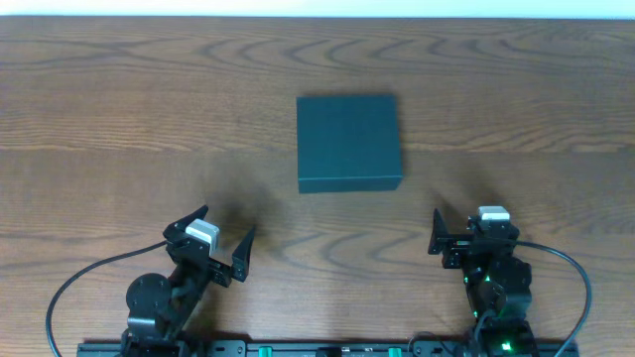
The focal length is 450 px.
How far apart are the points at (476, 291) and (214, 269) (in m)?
0.400
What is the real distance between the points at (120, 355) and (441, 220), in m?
0.535
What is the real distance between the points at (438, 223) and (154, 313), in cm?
46.7
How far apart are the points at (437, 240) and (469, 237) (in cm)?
5.3
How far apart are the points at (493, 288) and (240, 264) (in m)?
0.365
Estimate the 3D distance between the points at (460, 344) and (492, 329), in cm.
6.4
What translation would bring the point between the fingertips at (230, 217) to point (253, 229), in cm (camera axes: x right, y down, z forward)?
4.1, 1.8, -1.9
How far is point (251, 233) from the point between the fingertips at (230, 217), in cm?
5.2
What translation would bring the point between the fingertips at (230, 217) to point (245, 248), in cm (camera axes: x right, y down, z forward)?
3.3, 4.3, -5.3
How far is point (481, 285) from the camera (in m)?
0.659
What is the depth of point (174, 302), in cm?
59.6
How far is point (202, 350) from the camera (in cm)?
72.3
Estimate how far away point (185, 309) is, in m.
0.651
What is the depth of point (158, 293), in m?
0.579
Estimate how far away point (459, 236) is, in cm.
74.3
